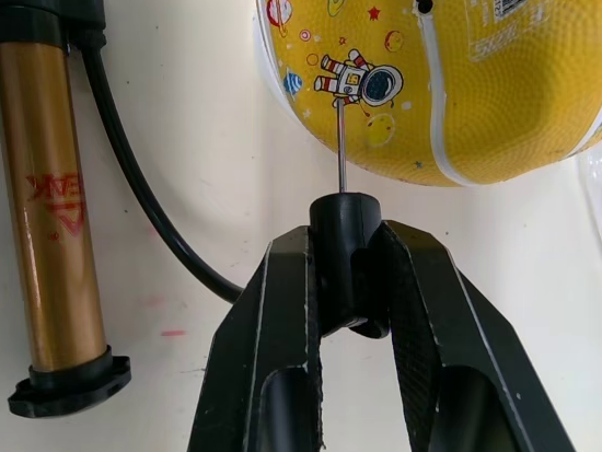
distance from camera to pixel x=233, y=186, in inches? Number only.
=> 8.1
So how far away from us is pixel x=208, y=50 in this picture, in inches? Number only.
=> 7.8
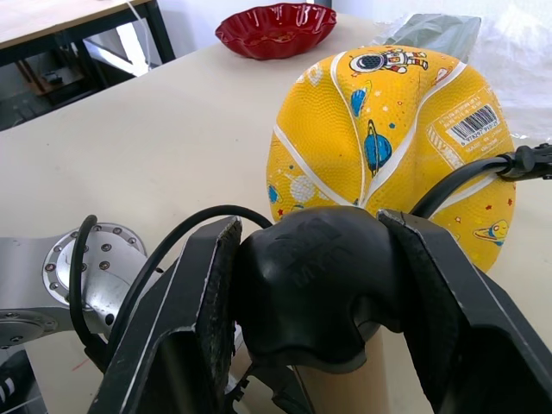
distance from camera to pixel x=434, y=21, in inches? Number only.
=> 19.1
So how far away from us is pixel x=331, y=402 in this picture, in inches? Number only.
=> 3.1
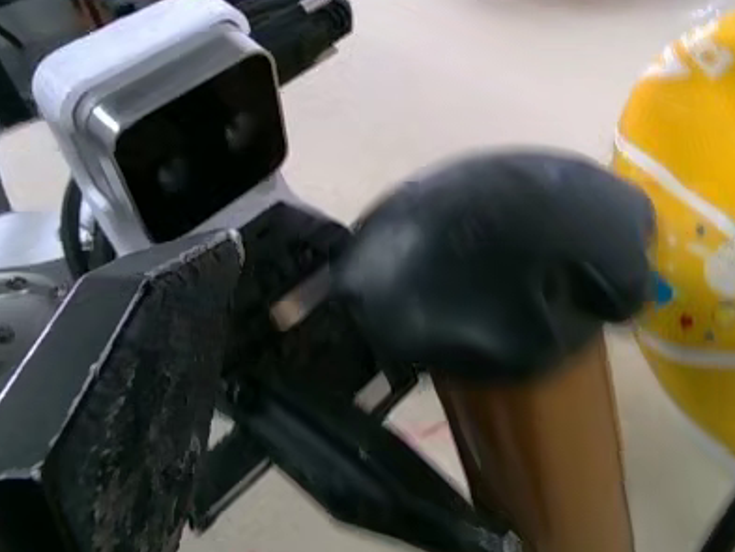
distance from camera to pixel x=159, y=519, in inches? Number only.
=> 3.1
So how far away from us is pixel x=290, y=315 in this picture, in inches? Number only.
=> 7.1
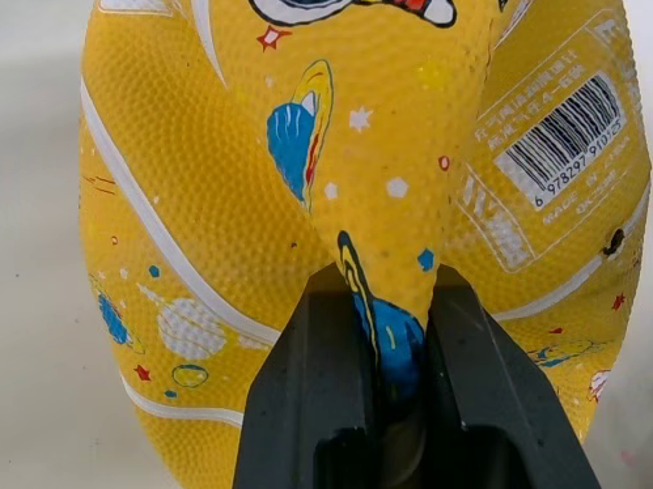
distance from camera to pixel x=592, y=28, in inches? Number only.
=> 4.2
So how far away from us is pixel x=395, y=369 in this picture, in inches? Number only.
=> 2.6
